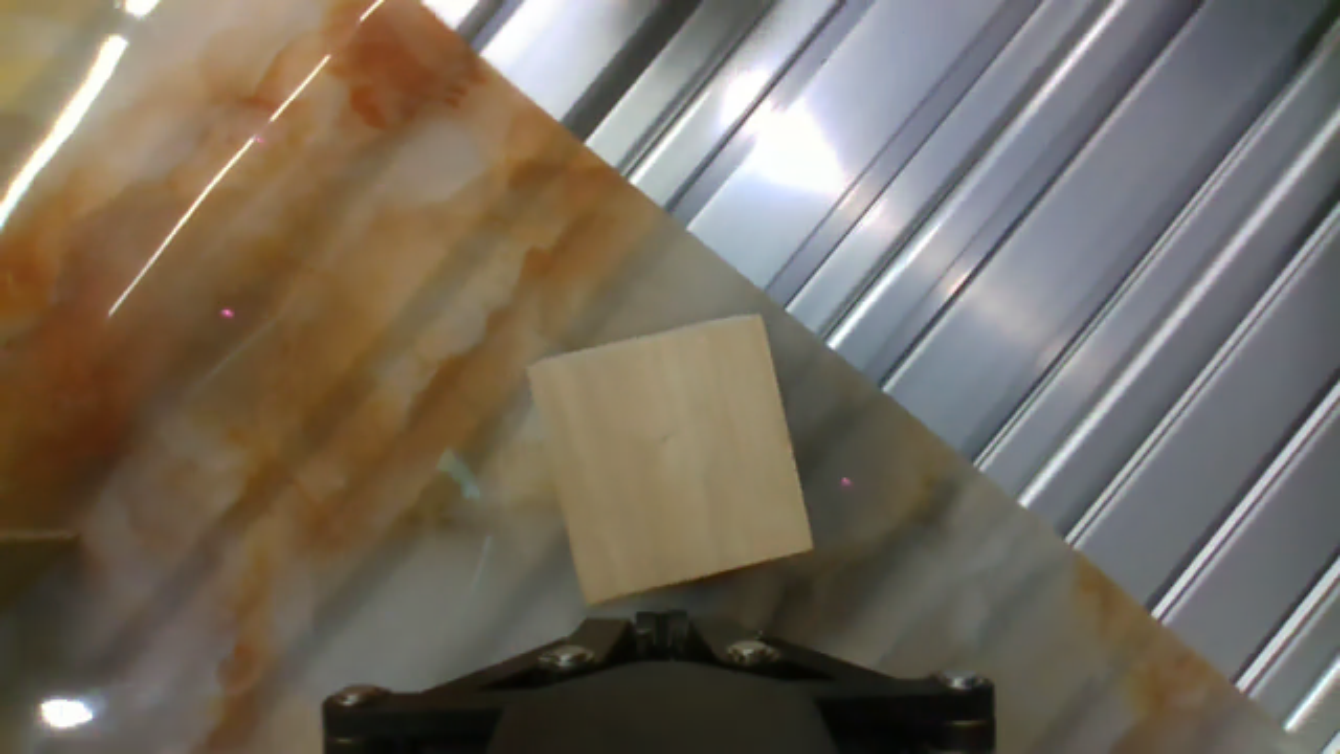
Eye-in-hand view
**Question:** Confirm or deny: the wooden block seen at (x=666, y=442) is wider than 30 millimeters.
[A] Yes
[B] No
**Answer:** [A] Yes

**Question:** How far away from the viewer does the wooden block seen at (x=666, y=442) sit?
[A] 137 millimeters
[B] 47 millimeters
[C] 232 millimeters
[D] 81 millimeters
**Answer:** [C] 232 millimeters

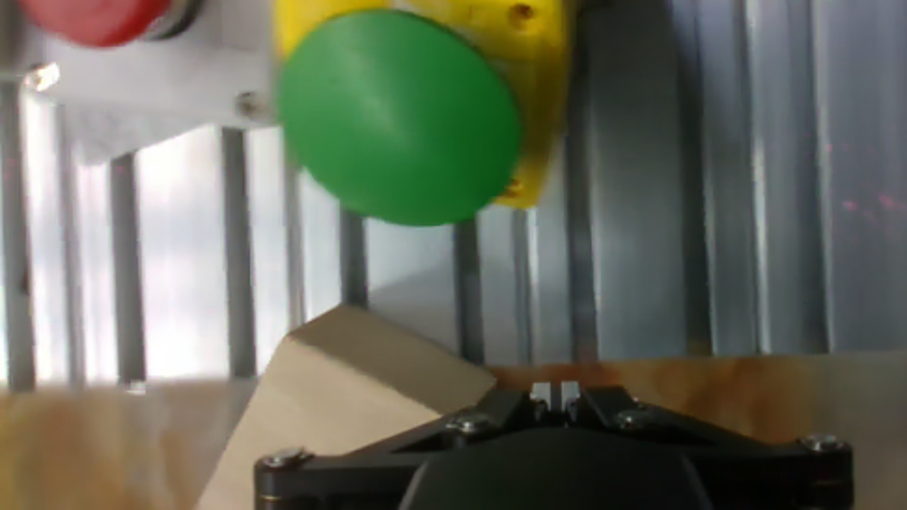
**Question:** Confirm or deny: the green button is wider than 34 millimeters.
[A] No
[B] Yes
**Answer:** [B] Yes

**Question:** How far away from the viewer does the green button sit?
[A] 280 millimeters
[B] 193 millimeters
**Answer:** [B] 193 millimeters

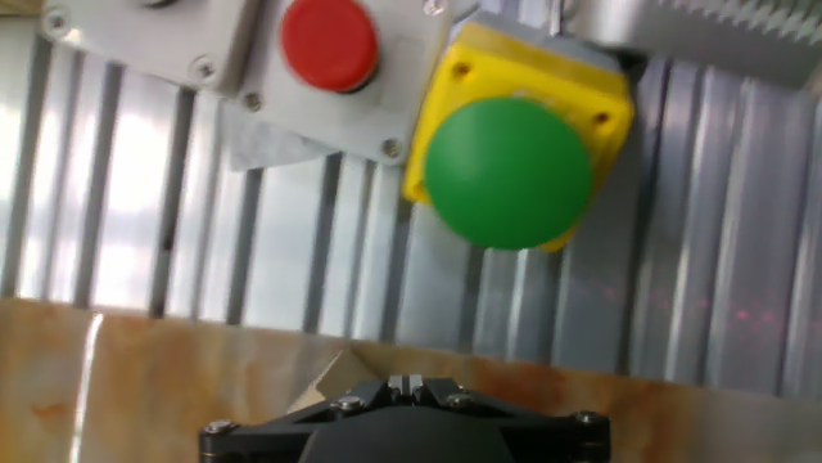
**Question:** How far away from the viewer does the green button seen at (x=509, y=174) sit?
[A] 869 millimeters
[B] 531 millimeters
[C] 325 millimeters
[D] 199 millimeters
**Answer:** [D] 199 millimeters

